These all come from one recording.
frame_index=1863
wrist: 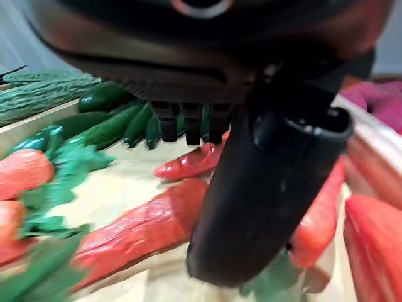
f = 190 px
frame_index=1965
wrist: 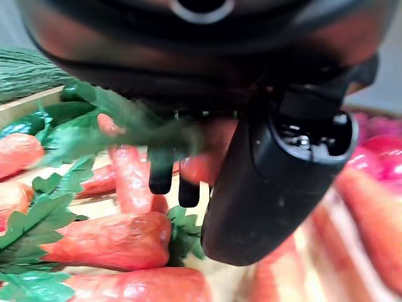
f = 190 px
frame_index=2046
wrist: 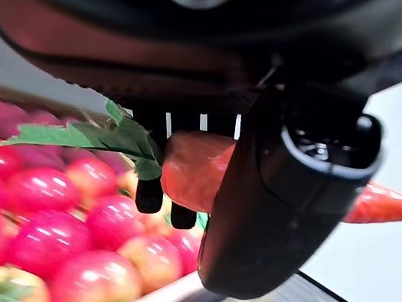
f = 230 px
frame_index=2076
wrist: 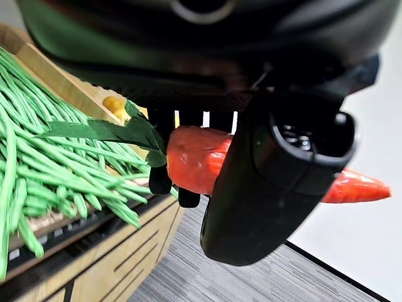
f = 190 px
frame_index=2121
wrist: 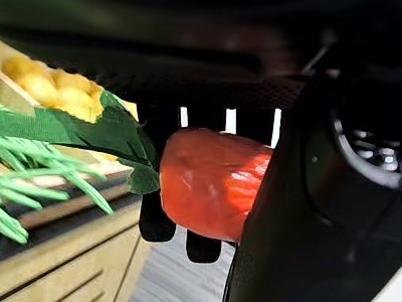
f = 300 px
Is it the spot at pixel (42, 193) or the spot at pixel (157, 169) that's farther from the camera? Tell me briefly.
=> The spot at pixel (42, 193) is more distant.
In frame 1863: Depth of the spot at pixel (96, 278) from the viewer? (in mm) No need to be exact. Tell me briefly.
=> Close to 106 mm.
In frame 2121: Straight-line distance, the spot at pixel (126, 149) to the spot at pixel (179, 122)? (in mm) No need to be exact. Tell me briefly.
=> They're about 23 mm apart.
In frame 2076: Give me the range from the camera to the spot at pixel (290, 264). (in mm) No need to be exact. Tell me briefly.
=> Maybe 1350 mm.
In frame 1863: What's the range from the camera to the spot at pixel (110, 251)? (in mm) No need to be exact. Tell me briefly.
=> The camera is 110 mm from the spot at pixel (110, 251).
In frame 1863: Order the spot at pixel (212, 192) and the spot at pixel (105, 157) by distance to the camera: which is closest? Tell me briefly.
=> That would be the spot at pixel (212, 192).
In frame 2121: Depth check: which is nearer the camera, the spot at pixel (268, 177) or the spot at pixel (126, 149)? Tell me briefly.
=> The spot at pixel (268, 177) is in front.
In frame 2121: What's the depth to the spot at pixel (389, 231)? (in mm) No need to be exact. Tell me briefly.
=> Maybe 50 mm.
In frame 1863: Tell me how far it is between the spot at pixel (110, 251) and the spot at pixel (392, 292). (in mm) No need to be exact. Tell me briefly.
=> 134 mm or so.
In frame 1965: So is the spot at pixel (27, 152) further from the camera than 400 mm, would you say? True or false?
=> false
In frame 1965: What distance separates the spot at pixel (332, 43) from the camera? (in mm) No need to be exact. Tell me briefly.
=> Close to 42 mm.
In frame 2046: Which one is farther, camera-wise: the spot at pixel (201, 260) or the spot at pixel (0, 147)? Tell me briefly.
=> The spot at pixel (0, 147) is the more distant one.
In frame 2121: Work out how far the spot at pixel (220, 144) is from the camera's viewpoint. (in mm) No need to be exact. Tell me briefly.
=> Around 114 mm.
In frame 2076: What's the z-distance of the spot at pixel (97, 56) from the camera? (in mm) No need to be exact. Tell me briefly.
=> Somewhere near 49 mm.
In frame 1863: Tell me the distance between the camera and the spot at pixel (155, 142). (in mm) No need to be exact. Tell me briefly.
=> Its depth is about 277 mm.
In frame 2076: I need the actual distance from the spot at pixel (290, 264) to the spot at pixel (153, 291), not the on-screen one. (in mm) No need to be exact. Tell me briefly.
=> About 987 mm apart.
